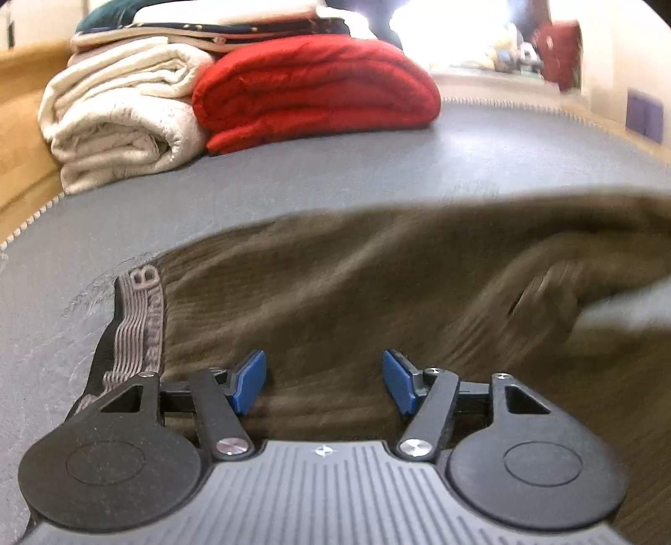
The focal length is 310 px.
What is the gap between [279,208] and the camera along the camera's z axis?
352 millimetres

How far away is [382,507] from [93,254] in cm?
45.4

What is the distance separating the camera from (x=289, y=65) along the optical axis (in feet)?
1.86

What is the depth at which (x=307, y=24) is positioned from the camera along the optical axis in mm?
608

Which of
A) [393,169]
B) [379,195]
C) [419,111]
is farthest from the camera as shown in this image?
[419,111]

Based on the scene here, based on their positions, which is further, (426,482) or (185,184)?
(185,184)

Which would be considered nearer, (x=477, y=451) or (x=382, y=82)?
(x=477, y=451)

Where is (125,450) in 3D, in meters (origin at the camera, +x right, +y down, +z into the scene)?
(-0.045, 0.037, 0.050)

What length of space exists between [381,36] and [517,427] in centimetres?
101.7

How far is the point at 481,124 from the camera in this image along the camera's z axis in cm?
71.3

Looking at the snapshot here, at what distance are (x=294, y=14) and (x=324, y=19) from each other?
8.2 centimetres

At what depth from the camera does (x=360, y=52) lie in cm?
55.2

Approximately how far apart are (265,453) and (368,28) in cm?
102.1

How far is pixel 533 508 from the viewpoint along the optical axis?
0.116ft

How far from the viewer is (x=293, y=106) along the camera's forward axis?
25.71 inches

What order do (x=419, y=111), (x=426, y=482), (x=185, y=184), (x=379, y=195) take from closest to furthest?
(x=426, y=482) → (x=379, y=195) → (x=185, y=184) → (x=419, y=111)

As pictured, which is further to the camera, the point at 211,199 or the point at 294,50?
the point at 294,50

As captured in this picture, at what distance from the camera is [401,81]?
600mm

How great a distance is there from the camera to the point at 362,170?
17.14 inches

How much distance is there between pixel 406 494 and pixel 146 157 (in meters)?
0.86

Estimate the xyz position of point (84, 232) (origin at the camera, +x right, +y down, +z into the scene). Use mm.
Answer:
(-439, -86, 425)

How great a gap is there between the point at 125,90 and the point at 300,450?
3.073 feet

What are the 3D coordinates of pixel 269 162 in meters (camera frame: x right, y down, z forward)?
(-0.109, -0.211, 0.529)
